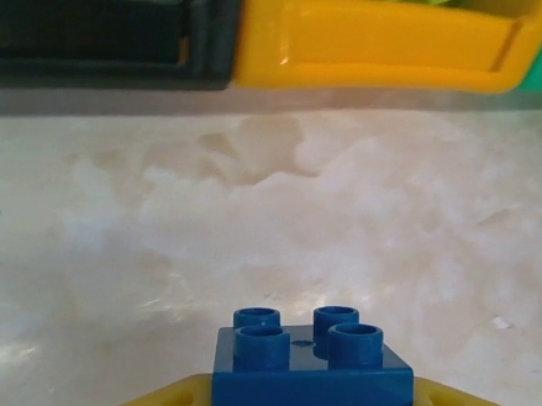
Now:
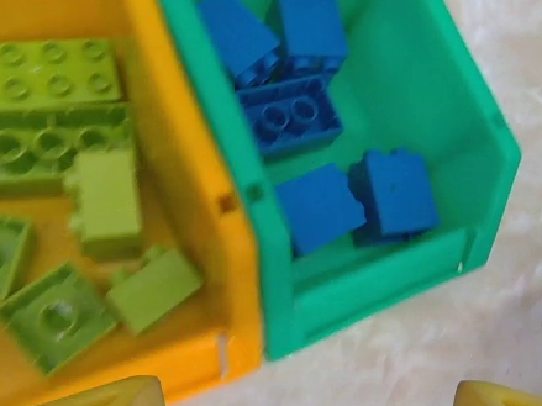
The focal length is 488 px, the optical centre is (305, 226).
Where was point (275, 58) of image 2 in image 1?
out of view
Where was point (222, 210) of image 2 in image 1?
out of view
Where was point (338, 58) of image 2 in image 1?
out of view
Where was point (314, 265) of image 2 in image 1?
hidden
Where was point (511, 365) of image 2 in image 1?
out of view
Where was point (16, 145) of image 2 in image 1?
out of view
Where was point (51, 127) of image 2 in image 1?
out of view
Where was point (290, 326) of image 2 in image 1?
out of view
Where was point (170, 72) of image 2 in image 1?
out of view
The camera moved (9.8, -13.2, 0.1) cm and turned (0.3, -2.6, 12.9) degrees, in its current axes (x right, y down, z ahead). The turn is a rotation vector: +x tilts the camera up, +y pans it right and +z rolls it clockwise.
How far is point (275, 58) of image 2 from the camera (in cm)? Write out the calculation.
Match in image 1: out of view, so can't triangulate
Depth: about 23.1 cm
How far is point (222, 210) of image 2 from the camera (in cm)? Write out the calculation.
Match in image 1: out of view, so can't triangulate
Depth: about 16.1 cm
